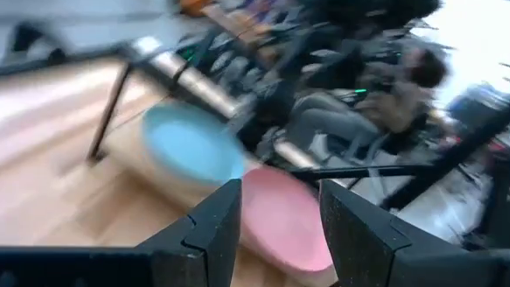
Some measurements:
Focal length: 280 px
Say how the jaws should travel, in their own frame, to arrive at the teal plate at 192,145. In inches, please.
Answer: Left 5.0 inches, down 4.5 inches, forward 14.1 inches.
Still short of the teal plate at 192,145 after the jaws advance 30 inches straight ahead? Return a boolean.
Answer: False
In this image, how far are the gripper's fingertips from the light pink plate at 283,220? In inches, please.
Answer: 15.5 inches.
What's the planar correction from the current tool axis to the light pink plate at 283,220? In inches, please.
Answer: Right 1.2 inches, down 9.2 inches.
